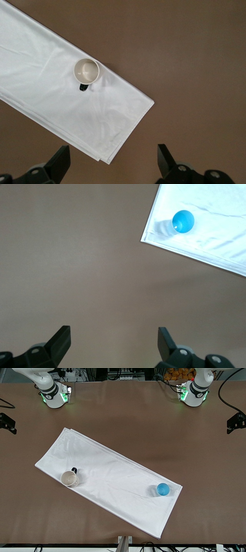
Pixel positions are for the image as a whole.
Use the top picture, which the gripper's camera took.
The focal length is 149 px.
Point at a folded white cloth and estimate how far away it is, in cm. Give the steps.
Pixel: (45, 77)
Endpoints: (32, 119), (78, 49)
Size in pixels = sqrt((78 - 32)^2 + (119 - 49)^2) = 84 px
Actual size ≈ 35.3 cm
Distance = focal length * actual size / size in pixels = 149 * 35.3 / 84 = 62.6 cm
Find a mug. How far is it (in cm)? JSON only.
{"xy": [87, 71], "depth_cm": 59.7}
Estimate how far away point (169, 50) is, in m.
0.585
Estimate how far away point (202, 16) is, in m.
0.570
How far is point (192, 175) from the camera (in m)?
0.100
